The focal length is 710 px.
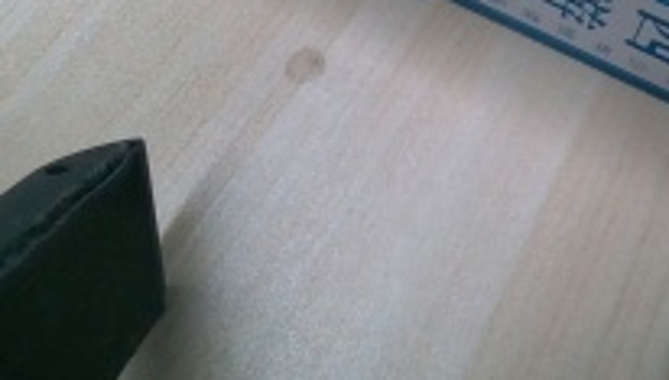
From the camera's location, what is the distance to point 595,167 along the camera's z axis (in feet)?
0.34

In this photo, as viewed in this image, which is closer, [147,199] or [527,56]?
[147,199]

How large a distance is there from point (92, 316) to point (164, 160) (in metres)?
0.04

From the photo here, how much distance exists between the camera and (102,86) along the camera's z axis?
0.387 ft

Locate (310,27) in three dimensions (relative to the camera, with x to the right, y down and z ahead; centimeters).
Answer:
(-0.4, -2.7, 11.7)

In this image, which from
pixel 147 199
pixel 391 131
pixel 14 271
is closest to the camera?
pixel 14 271

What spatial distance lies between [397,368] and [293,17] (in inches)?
2.32

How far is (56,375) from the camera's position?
7.3 cm

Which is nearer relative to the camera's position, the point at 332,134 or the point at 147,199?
the point at 147,199

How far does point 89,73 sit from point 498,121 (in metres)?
0.07

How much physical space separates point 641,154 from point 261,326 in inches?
2.40

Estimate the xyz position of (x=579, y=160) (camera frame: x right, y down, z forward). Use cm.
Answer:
(3.7, -0.4, 10.3)

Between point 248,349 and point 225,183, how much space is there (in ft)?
0.08

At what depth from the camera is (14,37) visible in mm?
123

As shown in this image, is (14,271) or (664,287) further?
(664,287)

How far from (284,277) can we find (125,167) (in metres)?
0.03

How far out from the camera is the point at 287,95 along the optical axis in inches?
4.45

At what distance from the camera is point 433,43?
0.371ft

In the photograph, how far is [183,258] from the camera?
10.6 cm

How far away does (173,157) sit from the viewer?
0.11 metres

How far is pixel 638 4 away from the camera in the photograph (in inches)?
3.48

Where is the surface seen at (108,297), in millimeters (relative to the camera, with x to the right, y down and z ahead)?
(-23, 11, 79)

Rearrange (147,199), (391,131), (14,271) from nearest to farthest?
(14,271) < (147,199) < (391,131)
